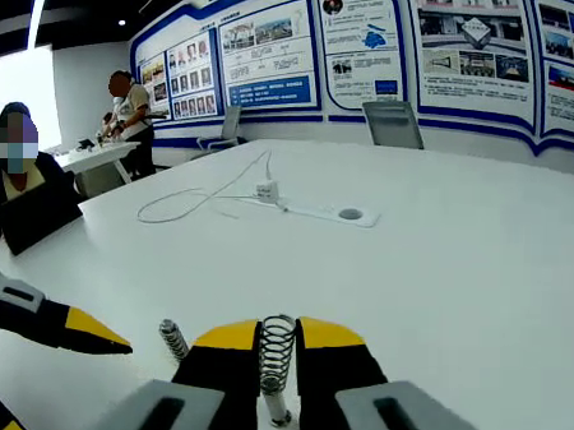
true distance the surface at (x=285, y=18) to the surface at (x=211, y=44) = 1.07 m
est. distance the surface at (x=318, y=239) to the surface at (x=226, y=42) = 2.89 m
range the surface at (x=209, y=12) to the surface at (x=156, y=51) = 1.35 m
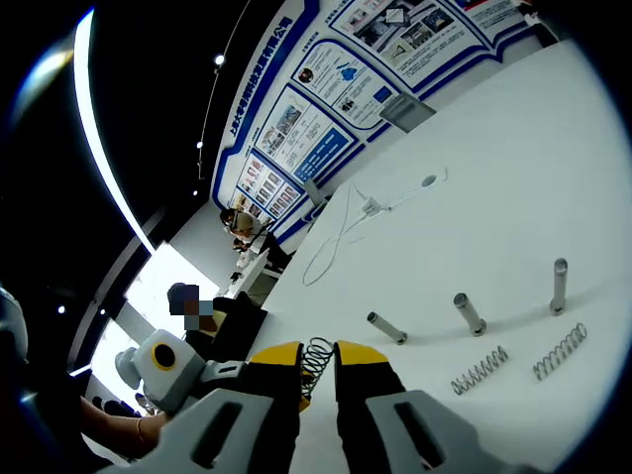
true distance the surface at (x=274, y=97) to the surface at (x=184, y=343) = 2.69 m
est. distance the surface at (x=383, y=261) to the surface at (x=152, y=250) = 4.55 m
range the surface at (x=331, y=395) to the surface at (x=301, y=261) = 0.59 m
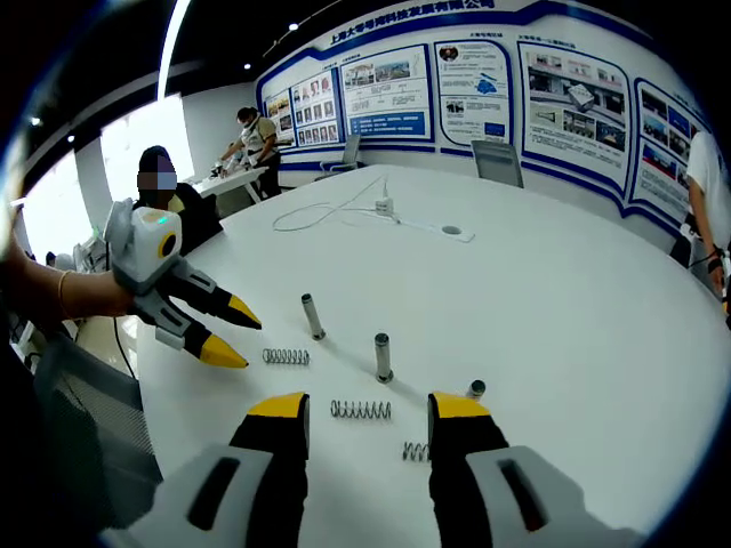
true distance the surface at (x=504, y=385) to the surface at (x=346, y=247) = 0.34 m
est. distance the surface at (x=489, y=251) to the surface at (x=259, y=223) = 0.58 m
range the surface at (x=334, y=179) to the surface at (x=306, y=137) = 2.89 m
